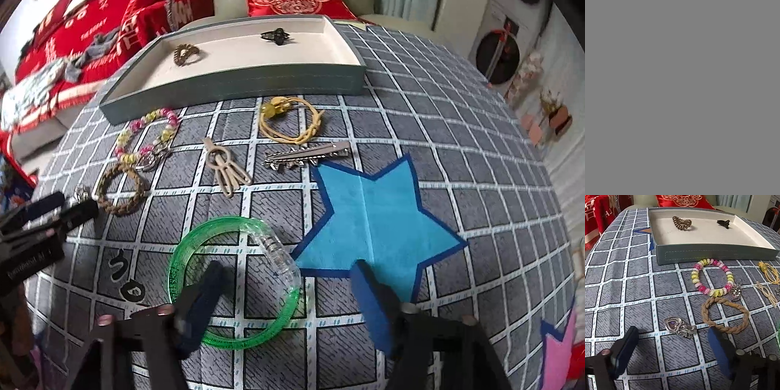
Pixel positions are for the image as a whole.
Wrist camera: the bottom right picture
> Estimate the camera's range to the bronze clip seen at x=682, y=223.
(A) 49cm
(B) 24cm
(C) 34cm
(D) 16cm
B
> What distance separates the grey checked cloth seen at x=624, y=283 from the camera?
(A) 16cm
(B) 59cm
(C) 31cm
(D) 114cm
A
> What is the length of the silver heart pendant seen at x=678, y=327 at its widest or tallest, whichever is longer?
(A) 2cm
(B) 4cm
B
